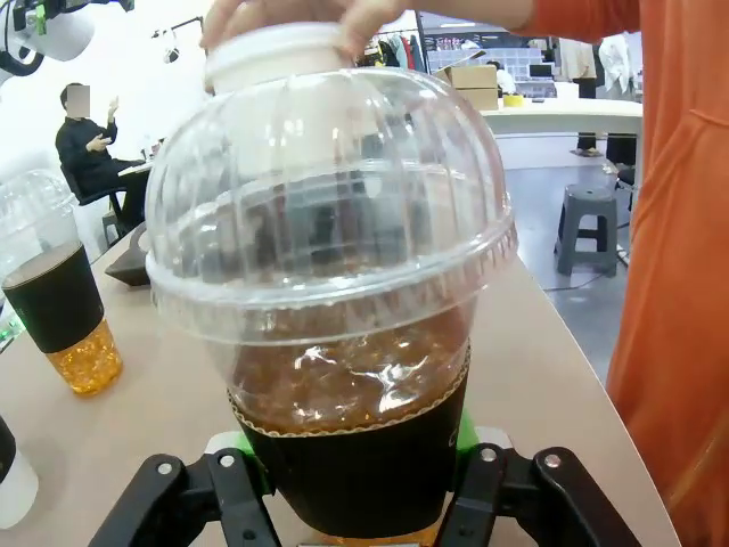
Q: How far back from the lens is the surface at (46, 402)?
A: The surface at (46, 402) sits about 0.27m away.
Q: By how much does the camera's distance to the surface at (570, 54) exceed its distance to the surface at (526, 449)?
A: That's about 3.60m.
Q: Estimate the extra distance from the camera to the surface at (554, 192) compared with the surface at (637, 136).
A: About 1.50m.
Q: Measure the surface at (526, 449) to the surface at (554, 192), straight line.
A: Close to 3.41m.
